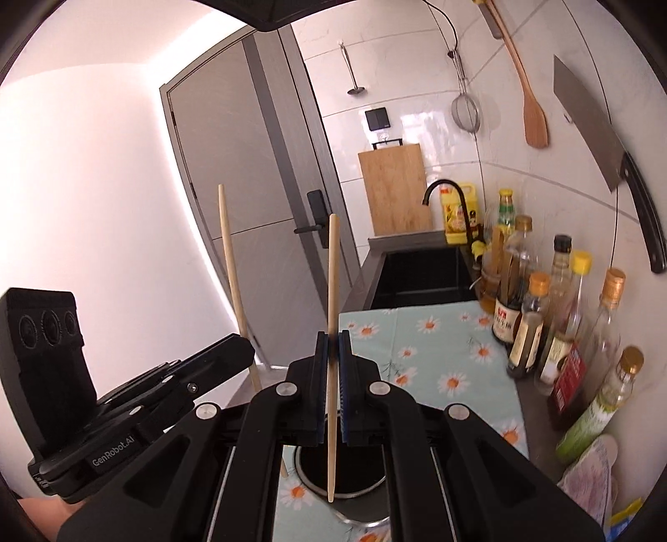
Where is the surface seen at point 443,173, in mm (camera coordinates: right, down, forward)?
(448, -410, 890)

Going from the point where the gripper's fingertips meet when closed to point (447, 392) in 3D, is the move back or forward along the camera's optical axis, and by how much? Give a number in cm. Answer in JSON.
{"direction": "forward", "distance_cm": 25.8}

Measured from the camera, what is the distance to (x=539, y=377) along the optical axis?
0.978 ft

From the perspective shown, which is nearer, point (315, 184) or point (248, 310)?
point (315, 184)

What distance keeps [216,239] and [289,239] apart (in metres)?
0.494

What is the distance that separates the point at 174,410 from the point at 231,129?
1.339 m

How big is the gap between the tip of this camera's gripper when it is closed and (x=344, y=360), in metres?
0.034

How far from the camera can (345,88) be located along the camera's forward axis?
0.829m

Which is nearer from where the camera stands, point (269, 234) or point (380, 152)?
point (380, 152)

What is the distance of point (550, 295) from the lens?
0.273 metres

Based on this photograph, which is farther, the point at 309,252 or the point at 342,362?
the point at 309,252

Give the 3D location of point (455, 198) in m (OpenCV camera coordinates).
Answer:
(0.469, -0.298, 0.858)

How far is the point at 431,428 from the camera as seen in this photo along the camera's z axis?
0.214 feet

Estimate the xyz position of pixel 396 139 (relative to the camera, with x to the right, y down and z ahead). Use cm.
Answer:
(25.6, -54.0, 88.2)

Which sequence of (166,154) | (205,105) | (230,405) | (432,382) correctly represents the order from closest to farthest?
(432,382)
(205,105)
(166,154)
(230,405)

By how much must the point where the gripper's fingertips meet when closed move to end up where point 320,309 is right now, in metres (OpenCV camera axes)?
(-0.059, 0.143, 1.297)

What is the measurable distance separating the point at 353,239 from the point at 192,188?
99.1 centimetres

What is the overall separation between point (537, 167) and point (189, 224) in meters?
1.655

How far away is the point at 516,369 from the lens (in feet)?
1.112

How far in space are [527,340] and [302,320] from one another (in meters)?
1.304

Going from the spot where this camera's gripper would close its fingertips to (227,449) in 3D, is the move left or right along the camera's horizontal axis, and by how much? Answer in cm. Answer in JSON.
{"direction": "left", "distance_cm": 3.3}

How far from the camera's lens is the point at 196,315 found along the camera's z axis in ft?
4.623

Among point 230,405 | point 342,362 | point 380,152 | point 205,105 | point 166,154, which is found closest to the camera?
point 342,362

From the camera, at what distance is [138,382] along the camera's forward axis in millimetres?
126

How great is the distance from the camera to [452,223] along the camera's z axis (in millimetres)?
909

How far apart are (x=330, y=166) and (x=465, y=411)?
1092mm

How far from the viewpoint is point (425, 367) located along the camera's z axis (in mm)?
458
